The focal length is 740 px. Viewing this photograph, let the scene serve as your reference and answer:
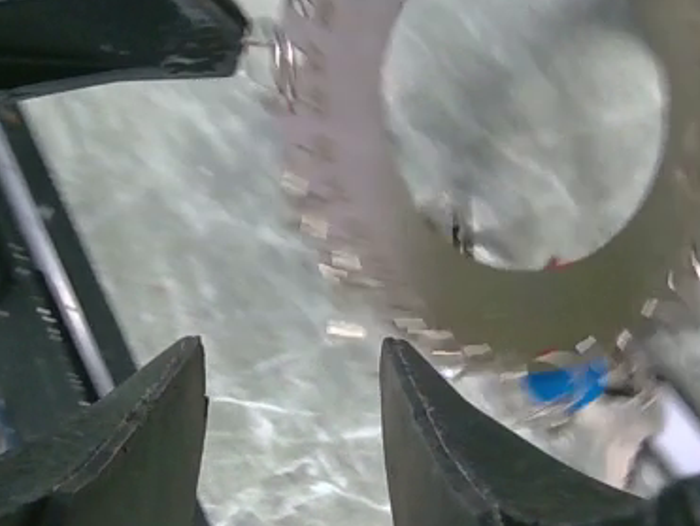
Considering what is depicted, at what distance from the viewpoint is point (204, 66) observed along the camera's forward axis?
0.170 metres

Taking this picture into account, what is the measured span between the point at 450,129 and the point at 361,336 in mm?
84

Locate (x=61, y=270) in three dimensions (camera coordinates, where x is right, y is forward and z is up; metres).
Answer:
(-0.146, 0.369, -0.004)

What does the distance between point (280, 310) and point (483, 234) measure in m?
0.090

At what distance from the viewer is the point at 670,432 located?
23.3cm

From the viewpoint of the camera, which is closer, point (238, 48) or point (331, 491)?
point (238, 48)

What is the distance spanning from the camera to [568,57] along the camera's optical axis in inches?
9.64

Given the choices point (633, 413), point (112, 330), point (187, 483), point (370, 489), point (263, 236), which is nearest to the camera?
point (187, 483)

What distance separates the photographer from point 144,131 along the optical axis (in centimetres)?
33.3

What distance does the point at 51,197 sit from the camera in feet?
1.210

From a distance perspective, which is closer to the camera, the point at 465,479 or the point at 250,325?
the point at 465,479

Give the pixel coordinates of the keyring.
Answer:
[350,181]

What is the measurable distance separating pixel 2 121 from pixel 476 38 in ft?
0.854

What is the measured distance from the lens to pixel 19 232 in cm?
38.0

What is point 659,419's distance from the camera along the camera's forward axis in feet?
0.770

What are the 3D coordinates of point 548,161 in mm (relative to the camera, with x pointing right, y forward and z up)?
(65, 248, 34)

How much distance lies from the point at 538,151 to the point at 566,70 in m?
0.027

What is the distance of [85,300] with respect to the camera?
361 millimetres
